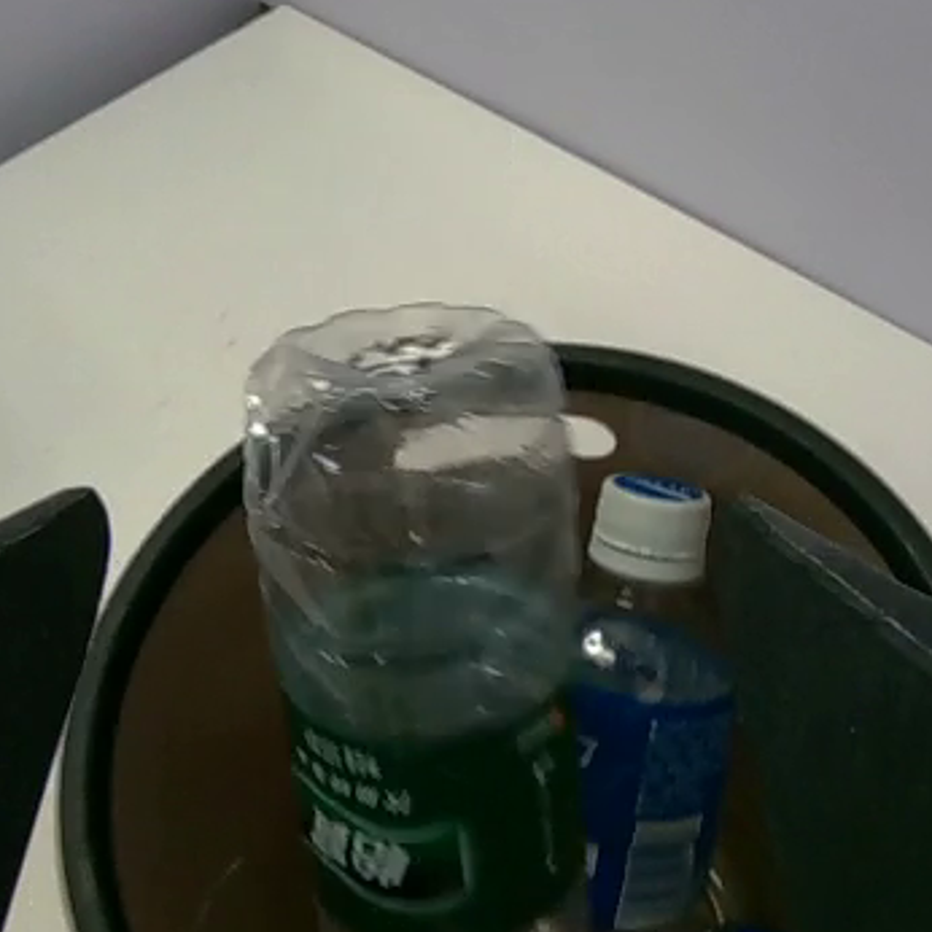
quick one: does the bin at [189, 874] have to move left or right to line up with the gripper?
right
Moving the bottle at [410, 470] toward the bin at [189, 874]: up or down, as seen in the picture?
down
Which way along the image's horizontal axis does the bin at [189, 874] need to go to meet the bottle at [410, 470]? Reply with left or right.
right
